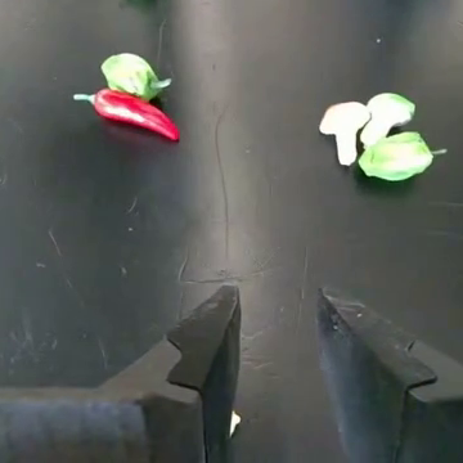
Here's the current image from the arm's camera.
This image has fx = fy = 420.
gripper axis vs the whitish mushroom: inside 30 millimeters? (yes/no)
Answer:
No
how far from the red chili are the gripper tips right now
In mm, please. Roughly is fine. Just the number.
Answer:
170
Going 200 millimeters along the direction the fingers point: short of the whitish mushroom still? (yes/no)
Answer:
No
